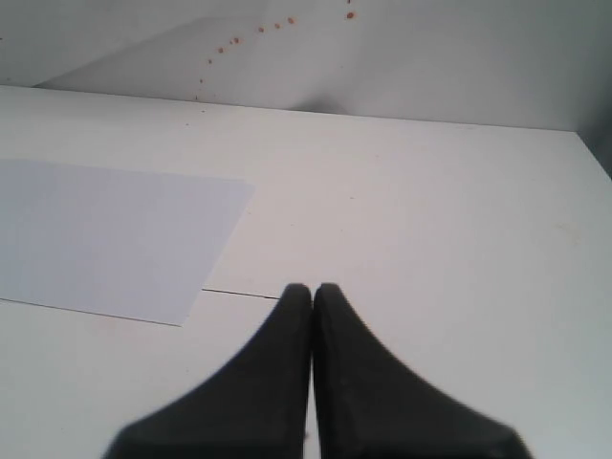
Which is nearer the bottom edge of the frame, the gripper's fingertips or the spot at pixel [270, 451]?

The spot at pixel [270, 451]

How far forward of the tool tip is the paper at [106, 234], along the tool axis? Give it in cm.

30.1 cm

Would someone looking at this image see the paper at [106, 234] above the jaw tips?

Yes

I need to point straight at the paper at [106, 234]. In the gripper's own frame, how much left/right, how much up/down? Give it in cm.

Left 18.0 cm, down 10.0 cm

